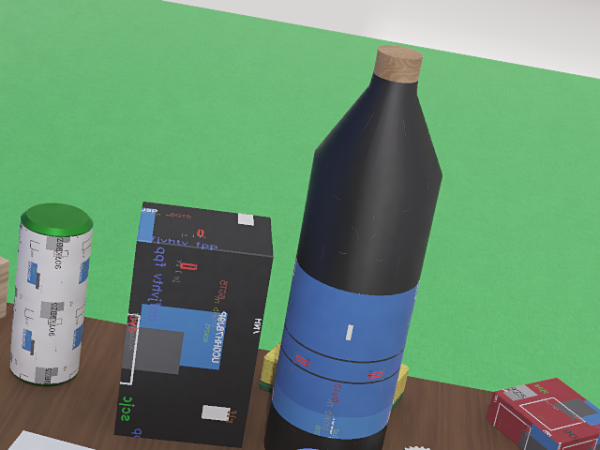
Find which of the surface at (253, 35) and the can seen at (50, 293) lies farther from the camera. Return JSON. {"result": "surface at (253, 35)"}
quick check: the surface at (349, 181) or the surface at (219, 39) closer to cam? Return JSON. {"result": "surface at (349, 181)"}
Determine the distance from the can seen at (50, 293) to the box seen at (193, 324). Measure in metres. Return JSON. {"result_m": 0.12}
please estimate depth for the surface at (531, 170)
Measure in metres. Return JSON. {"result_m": 4.02}
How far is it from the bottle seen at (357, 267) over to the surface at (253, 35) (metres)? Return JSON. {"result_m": 4.24}
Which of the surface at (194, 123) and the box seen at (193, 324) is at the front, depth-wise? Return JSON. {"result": "box seen at (193, 324)"}
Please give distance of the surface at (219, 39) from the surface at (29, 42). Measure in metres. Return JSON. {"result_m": 0.78}
